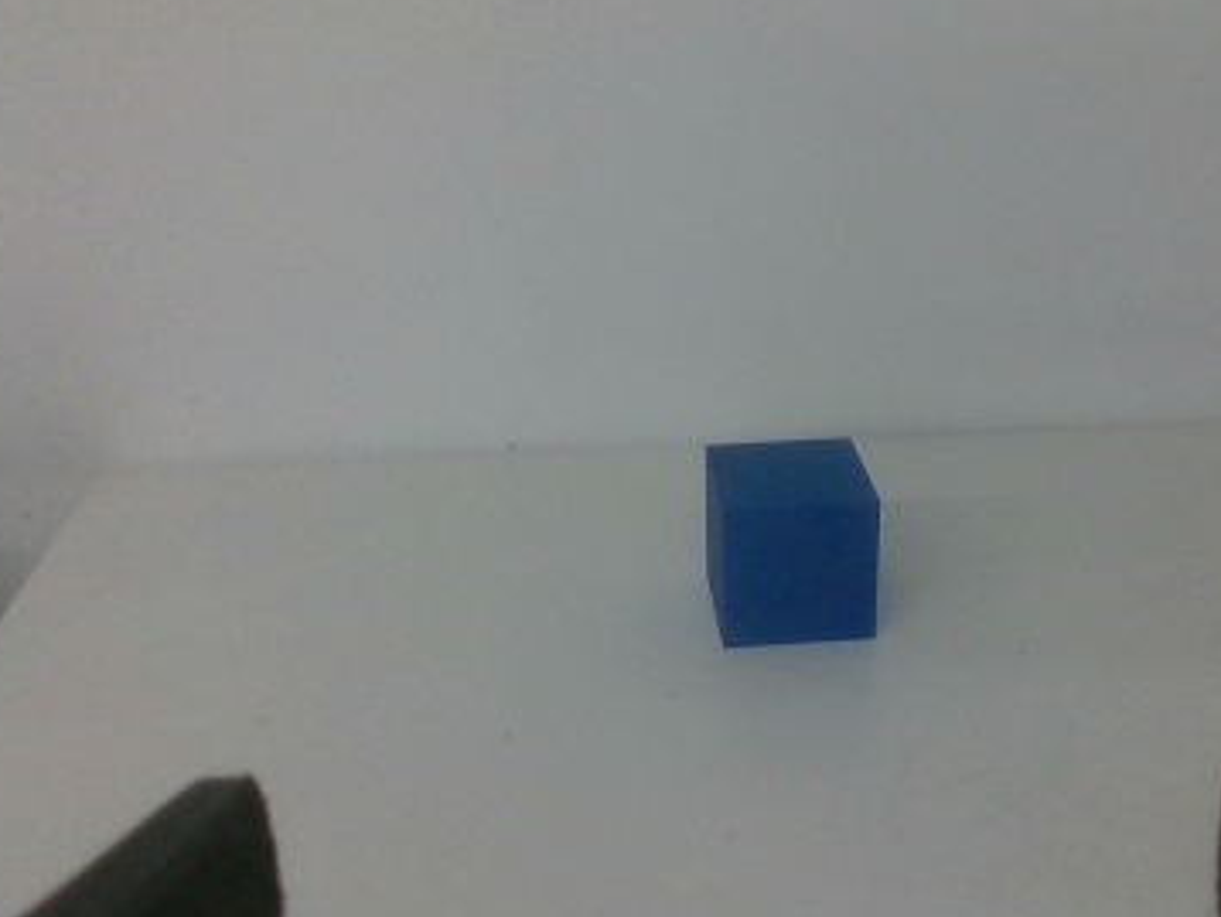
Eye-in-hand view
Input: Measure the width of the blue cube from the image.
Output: Probably around 0.054m.
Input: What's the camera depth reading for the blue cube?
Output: Approximately 0.488m.
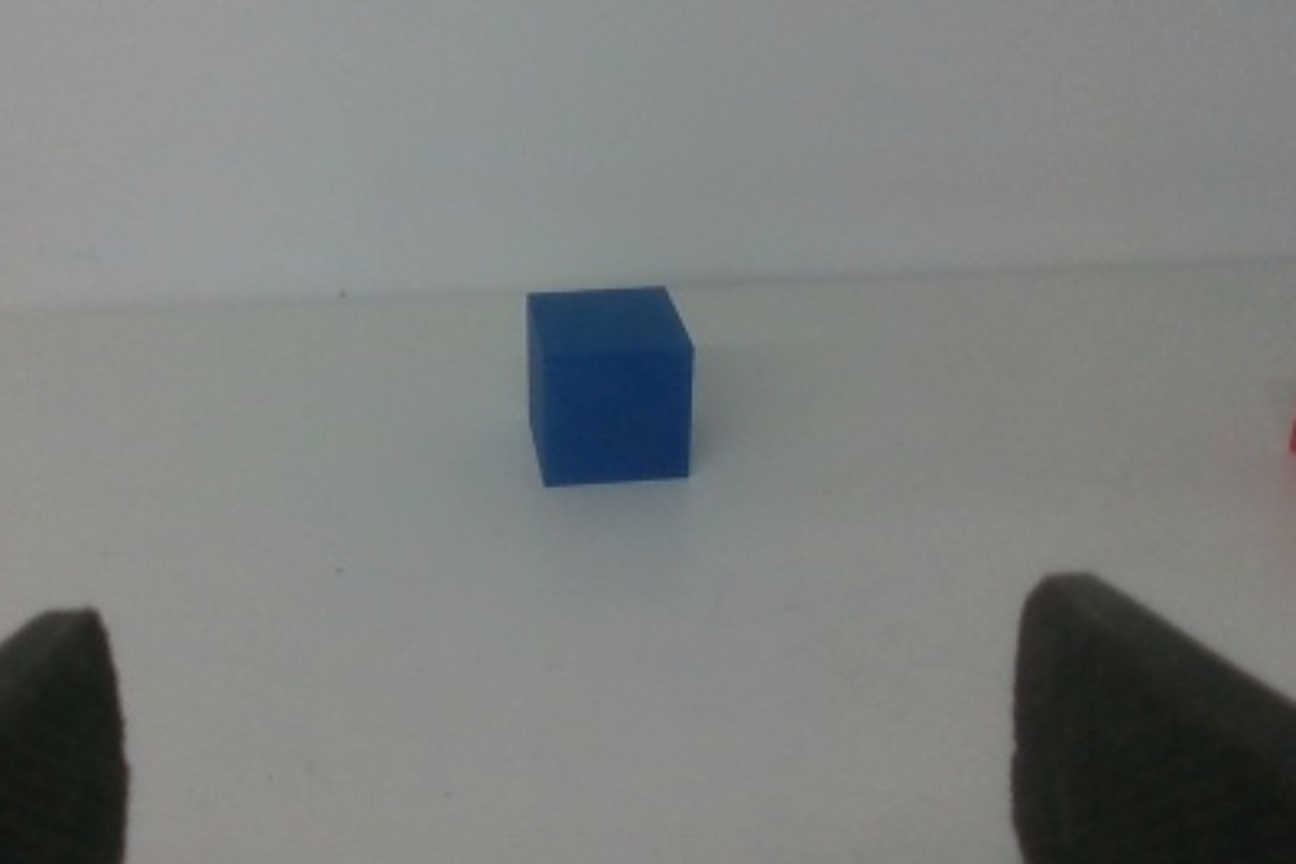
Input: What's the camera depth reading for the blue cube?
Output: Approximately 0.488m.
